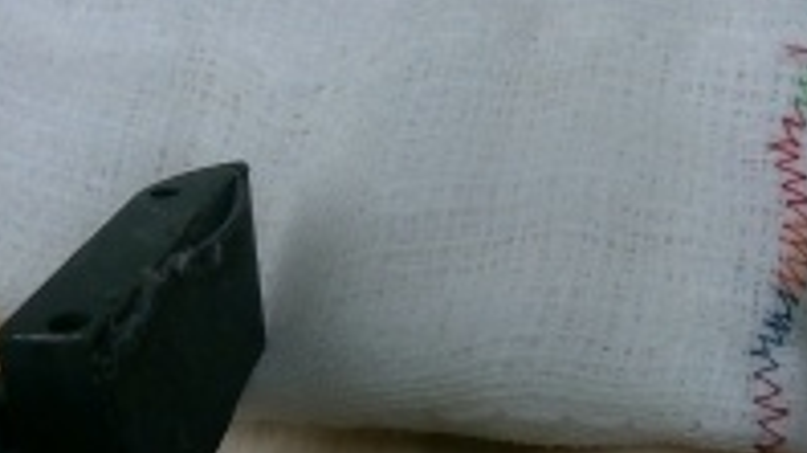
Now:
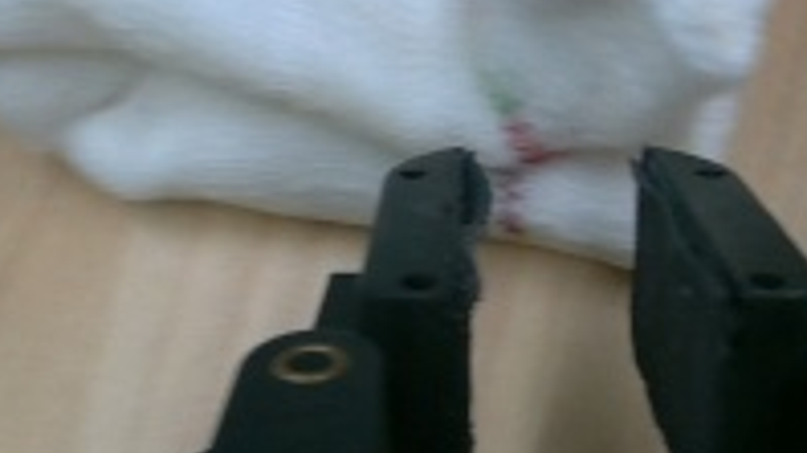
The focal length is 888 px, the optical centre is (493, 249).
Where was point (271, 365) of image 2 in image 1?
on the gripper
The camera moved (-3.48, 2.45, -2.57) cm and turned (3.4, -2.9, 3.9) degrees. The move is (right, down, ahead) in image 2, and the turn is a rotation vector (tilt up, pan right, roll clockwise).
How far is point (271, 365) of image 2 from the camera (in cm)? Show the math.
In image 1: it moves with the camera, so can't triangulate
Estimated depth ~ 7.3 cm
